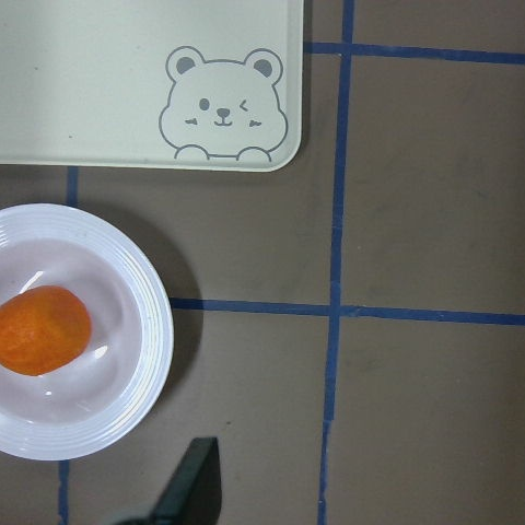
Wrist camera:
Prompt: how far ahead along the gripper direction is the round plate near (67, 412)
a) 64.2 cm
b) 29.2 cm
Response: b)

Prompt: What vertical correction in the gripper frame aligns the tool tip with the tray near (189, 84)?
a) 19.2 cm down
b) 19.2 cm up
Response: b)

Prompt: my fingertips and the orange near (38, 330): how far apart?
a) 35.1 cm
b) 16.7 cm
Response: a)

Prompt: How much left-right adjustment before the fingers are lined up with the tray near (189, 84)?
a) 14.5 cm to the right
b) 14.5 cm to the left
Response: b)

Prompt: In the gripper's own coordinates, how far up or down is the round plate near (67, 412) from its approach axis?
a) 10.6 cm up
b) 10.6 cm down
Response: b)

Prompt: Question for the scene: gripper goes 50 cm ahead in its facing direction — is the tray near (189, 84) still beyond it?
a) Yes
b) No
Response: b)

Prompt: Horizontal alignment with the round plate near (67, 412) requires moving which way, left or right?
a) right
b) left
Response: b)

